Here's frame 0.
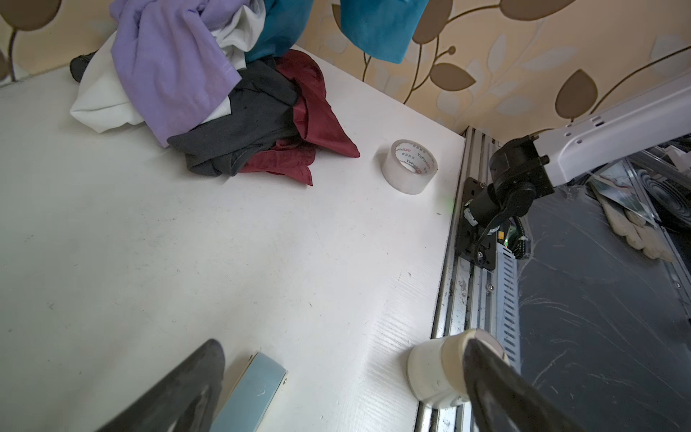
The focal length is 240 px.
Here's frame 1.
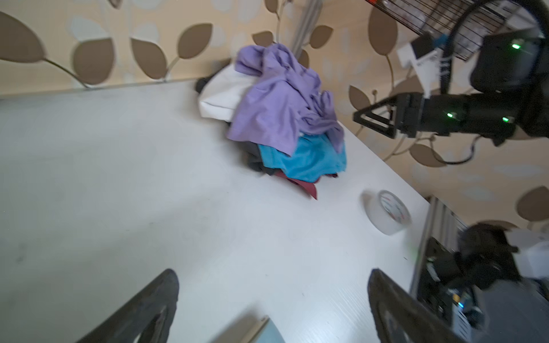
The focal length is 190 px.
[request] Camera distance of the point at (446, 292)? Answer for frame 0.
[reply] 36.9 cm
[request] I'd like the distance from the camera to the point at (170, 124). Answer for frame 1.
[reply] 41.9 cm
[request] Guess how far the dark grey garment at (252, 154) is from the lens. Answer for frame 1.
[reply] 40.9 cm
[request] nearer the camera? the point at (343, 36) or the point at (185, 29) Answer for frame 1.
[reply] The point at (185, 29)
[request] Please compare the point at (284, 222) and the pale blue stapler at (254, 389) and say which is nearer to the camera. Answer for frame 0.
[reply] The pale blue stapler at (254, 389)
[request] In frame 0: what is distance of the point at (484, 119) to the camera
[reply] 64.7 cm
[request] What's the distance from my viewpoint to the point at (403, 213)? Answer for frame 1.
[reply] 47.5 cm
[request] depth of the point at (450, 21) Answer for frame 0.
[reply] 54.8 cm
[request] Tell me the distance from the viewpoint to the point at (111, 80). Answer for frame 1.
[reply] 44.0 cm
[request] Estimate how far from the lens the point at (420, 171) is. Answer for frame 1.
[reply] 67.0 cm
